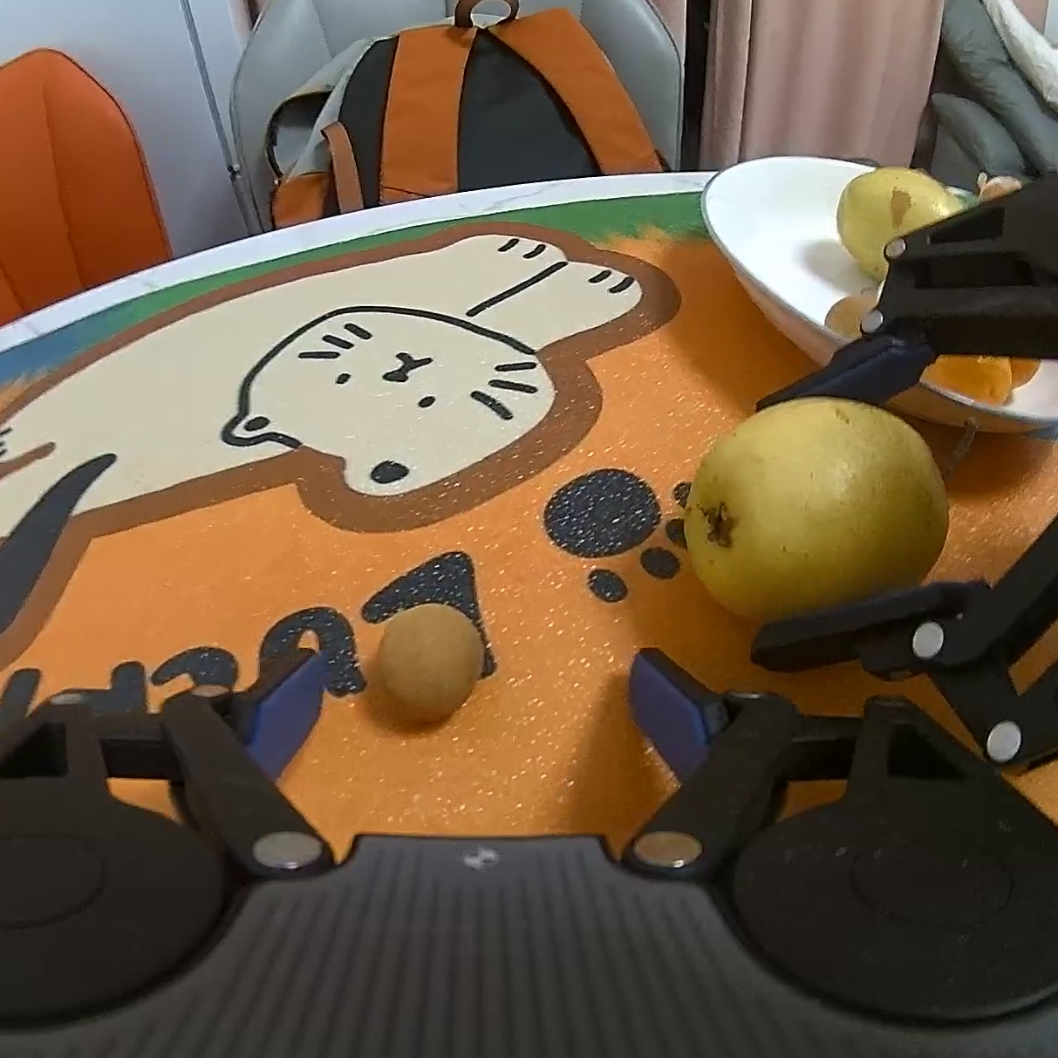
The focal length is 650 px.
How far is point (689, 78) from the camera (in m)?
1.303
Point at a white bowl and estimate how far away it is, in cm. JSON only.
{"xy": [768, 213], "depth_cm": 27.2}
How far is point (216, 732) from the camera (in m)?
0.091
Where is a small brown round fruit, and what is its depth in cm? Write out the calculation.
Pixel: (429, 650)
Endpoints: (402, 612), (459, 706)
Apparent span = √((459 - 402)² + (706 - 612)²) = 110 px
Real span ≈ 2.7 cm
Distance = focal length · real span / apparent span = 650 · 2.7 / 110 = 16.0 cm
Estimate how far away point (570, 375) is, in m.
0.241
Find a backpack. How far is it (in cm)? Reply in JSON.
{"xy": [448, 106], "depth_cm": 50.8}
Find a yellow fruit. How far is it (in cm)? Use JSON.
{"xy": [822, 504], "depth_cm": 12.9}
